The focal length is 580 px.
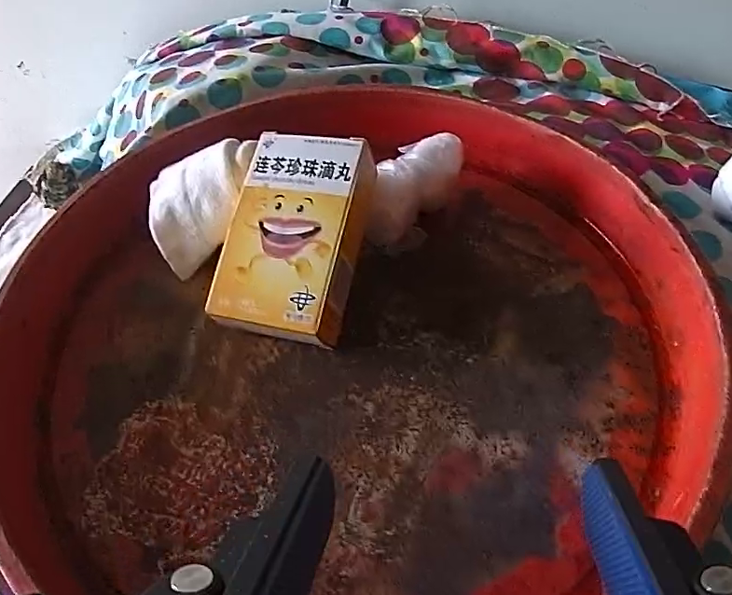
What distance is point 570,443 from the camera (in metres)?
0.207

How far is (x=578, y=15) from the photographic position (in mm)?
408

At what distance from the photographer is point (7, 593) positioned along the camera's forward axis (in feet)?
0.580

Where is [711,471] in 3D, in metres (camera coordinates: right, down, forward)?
(0.109, 0.056, 0.154)

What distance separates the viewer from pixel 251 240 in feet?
0.775

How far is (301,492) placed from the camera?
0.325ft

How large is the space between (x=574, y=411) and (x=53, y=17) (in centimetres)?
62.9

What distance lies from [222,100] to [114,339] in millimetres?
185

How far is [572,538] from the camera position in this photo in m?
0.181

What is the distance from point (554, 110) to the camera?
36.6cm

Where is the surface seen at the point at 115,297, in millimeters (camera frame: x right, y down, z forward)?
(-131, -1, 279)

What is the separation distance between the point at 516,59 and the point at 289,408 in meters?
0.305

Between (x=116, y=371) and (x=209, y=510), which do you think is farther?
(x=116, y=371)

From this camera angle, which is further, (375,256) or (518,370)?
(375,256)

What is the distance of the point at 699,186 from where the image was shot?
30.9 centimetres

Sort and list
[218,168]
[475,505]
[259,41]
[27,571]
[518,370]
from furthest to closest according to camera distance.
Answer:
[259,41], [218,168], [518,370], [475,505], [27,571]

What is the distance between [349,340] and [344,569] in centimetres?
10.0

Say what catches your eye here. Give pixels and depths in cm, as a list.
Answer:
- worn red basin (699, 342): 20.6 cm
- yellow medicine box (288, 239): 23.2 cm
- white rolled cloth (185, 216): 26.3 cm
